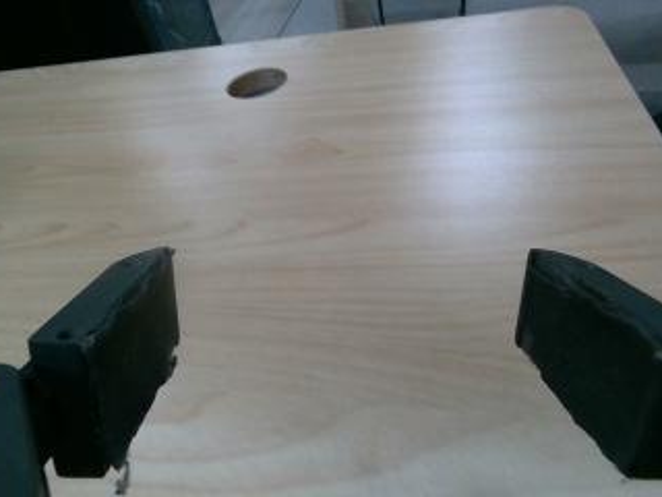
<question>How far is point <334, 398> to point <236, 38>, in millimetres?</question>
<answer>That's roughly 2363 mm.</answer>
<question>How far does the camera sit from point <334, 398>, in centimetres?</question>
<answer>The camera is 16.7 cm from point <334, 398>.</answer>
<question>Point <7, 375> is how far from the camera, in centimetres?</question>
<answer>It's roughly 6.1 cm from the lens.</answer>
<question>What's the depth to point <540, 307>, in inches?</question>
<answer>The depth is 3.4 in.</answer>
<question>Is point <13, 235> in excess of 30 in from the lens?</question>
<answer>no</answer>
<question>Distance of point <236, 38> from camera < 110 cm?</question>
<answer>no</answer>
